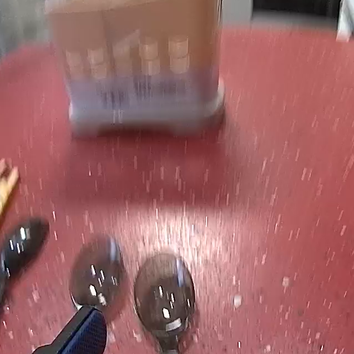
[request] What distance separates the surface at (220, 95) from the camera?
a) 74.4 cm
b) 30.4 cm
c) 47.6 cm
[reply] b
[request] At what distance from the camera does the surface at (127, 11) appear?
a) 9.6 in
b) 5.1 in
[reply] a
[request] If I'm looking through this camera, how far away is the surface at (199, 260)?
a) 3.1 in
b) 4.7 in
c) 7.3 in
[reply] c
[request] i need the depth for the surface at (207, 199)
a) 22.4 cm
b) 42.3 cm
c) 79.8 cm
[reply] a
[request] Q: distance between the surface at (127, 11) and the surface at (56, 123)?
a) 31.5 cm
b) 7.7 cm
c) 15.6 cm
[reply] c
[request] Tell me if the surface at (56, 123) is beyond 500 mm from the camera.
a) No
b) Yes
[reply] a
